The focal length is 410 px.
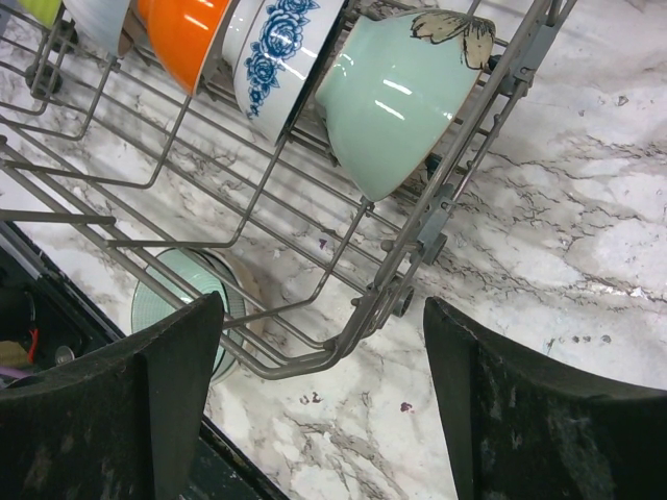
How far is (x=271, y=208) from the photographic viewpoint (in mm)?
376

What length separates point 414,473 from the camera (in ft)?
1.08

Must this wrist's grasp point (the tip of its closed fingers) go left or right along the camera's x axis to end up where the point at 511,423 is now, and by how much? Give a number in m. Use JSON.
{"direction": "right", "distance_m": 0.037}

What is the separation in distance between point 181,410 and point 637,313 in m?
0.30

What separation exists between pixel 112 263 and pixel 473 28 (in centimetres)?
41.6

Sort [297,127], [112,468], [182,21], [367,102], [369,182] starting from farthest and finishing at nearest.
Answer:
[297,127] > [182,21] > [369,182] > [367,102] > [112,468]

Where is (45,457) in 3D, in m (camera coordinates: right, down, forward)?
(-0.044, 0.031, 0.061)

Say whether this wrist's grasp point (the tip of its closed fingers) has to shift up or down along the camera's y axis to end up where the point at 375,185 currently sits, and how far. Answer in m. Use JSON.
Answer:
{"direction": "up", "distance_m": 0.057}

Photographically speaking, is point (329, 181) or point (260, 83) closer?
point (260, 83)

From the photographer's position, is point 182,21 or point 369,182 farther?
point 182,21

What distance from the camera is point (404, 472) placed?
0.33 metres

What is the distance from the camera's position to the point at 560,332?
0.962ft

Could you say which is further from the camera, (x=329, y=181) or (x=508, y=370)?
(x=329, y=181)

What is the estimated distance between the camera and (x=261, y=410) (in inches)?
14.89

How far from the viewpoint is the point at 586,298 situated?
28.8 centimetres

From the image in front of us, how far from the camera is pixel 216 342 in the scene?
143mm

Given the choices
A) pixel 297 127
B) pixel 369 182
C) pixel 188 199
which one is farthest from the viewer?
pixel 188 199

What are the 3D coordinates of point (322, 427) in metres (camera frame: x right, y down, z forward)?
(-0.012, 0.153, 0.356)

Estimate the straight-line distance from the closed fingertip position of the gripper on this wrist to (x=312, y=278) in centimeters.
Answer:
21.3

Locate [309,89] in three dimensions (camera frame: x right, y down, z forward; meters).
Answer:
(-0.017, -0.100, 0.248)

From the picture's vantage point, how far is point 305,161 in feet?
1.19

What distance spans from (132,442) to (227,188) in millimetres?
330

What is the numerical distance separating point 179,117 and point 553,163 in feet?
1.04

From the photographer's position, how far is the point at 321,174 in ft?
1.18

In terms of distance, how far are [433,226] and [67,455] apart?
0.21 meters

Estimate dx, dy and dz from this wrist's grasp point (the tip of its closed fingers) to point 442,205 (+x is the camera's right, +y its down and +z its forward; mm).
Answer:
(69, -48, 96)

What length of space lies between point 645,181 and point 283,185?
0.908ft
